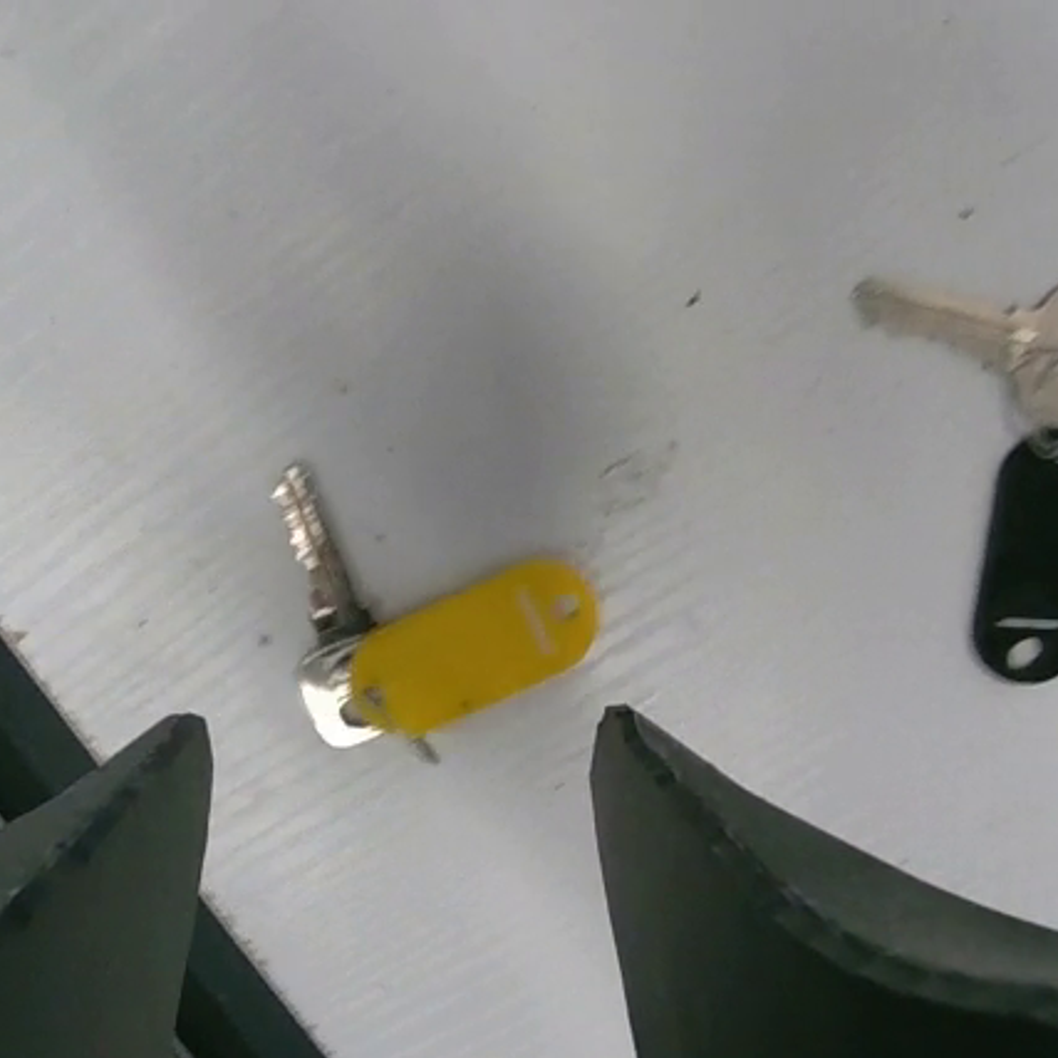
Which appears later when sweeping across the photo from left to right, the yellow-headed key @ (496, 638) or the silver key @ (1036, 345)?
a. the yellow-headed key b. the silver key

b. the silver key

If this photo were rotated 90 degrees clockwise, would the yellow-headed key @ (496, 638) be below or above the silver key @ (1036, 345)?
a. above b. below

a. above

